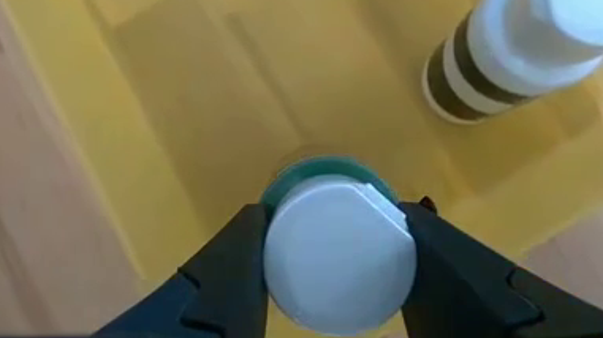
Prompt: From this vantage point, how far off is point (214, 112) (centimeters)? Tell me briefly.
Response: The distance from the camera to point (214, 112) is 20.9 centimeters.

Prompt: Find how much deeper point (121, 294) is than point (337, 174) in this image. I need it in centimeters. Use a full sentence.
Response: From the viewpoint, point (121, 294) is farther than point (337, 174) by approximately 10.3 centimeters.

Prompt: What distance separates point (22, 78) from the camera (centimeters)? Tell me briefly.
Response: The image puts point (22, 78) at a depth of 21.1 centimeters.

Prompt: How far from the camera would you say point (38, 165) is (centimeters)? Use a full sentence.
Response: Seen from the camera, point (38, 165) lies at a depth of 20.9 centimeters.

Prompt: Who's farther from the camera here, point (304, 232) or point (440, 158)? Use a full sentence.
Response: Ranking point (304, 232) and point (440, 158) by depth, the farther comes out as point (440, 158).

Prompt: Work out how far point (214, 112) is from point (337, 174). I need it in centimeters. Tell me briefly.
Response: The estimated distance from point (337, 174) to point (214, 112) is 11.7 centimeters.

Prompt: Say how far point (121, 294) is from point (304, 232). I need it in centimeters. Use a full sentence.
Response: The vector from point (121, 294) to point (304, 232) has a length of 14.2 centimeters.

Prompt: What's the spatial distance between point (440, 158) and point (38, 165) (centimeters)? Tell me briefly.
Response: The distance of point (440, 158) from point (38, 165) is about 16.4 centimeters.

